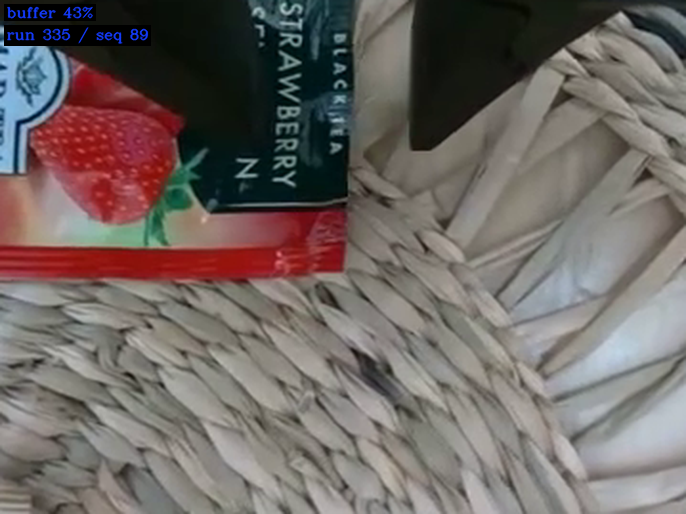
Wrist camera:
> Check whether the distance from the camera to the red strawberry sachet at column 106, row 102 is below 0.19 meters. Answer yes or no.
Yes.
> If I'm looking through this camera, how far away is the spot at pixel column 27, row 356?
0.106 meters.
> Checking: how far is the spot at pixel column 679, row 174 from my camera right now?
0.100 meters.
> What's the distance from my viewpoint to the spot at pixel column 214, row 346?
0.104 meters.
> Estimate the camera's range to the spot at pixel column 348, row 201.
0.106 meters.
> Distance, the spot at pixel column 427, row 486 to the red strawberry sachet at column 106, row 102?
0.079 meters.
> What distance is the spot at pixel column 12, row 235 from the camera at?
0.100 meters.
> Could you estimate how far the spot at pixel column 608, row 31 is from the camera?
0.105 meters.
